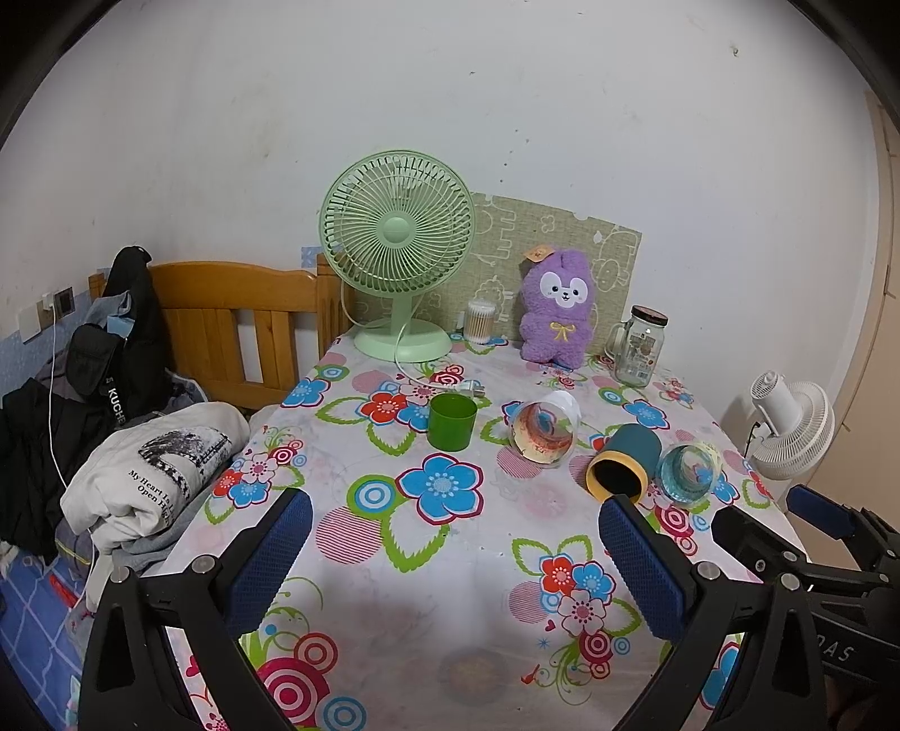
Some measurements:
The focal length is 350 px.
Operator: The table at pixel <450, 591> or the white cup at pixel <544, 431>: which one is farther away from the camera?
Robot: The white cup lies farther out.
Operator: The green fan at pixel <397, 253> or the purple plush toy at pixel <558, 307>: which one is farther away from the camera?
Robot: The purple plush toy lies farther out.
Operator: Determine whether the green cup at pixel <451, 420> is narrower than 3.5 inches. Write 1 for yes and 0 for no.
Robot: 1
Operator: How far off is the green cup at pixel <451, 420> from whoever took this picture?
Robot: The camera is 35.9 centimetres from the green cup at pixel <451, 420>.
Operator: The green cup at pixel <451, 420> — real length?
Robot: Roughly 7.1 centimetres.
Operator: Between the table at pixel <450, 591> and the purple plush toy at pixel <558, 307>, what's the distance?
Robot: Estimated: 49.7 centimetres.
